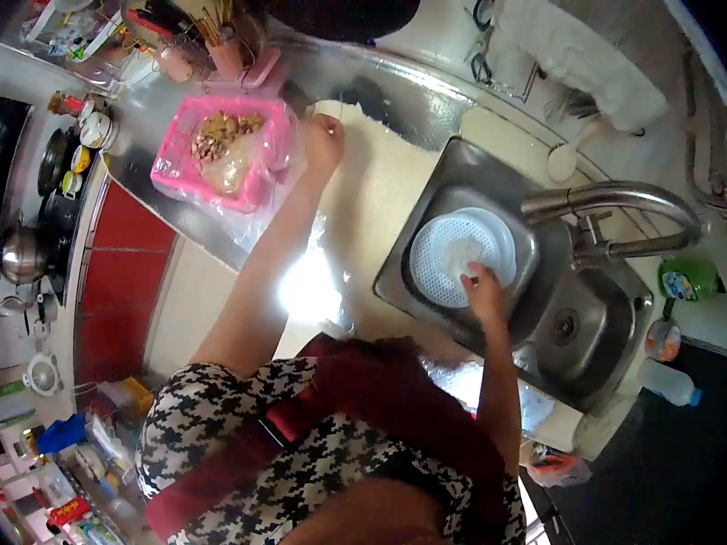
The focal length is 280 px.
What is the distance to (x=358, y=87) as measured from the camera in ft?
1.916

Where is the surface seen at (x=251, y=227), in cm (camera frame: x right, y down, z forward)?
(-21.3, -8.5, 50.1)

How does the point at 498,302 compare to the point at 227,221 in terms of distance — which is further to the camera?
the point at 227,221

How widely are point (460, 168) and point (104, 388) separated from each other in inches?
76.92

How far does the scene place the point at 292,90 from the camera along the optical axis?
0.658 metres

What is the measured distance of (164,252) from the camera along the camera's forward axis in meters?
1.326

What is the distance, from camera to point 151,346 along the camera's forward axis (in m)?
1.424

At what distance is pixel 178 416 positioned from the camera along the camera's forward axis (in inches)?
6.11

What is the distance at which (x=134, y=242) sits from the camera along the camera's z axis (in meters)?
1.142

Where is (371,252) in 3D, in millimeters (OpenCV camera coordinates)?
(16, -38, 541)

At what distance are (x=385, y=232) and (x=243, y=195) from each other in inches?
10.86

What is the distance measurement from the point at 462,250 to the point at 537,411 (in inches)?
16.95

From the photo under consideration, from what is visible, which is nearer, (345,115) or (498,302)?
(498,302)

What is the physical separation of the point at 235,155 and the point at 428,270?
1.689 ft

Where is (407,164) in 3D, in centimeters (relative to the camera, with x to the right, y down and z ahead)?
(9.0, -21.4, 52.5)

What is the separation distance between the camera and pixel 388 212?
1.757 ft

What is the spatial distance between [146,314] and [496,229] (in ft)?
5.990

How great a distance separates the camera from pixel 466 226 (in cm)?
66.9

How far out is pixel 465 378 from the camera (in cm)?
52.1

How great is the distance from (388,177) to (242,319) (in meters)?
0.383
